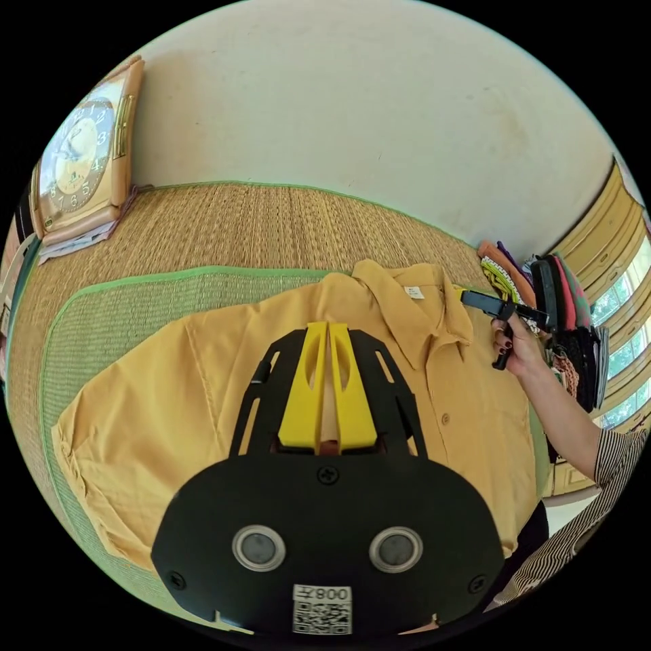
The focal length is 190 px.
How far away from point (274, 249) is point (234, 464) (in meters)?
0.265

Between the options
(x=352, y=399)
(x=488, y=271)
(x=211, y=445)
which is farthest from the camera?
(x=488, y=271)

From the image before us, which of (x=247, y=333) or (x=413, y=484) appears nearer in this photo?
(x=413, y=484)

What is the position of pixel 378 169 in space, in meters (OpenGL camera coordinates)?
(0.111, 0.368, -0.334)

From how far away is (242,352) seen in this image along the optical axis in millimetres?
174

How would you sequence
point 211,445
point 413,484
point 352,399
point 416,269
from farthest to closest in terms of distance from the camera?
point 416,269, point 211,445, point 352,399, point 413,484

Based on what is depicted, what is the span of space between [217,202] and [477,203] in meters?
0.711

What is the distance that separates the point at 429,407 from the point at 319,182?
47.8 cm

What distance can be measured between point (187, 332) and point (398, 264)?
1.121 ft

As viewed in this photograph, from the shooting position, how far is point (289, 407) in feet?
0.235

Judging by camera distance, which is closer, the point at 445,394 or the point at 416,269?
the point at 445,394

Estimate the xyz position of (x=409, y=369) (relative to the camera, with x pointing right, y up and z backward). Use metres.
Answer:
(0.103, -0.050, -0.232)

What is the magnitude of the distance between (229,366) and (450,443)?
293 mm

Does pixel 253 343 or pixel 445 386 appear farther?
pixel 445 386

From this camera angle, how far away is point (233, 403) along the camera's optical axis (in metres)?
0.153

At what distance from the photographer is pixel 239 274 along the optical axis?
0.215 metres

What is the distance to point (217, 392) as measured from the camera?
0.152 meters

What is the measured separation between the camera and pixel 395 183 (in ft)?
1.207

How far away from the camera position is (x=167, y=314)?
0.165m

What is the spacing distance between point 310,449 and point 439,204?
0.637 metres

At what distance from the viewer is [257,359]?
17.8cm

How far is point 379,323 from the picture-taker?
0.797 feet

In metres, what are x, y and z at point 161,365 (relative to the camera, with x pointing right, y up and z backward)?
(-0.161, -0.032, -0.138)
